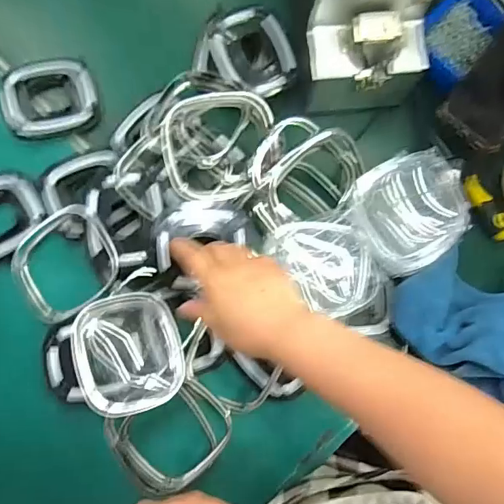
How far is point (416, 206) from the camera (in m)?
0.453
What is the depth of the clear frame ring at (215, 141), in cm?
47.9
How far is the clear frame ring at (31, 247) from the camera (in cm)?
50.5
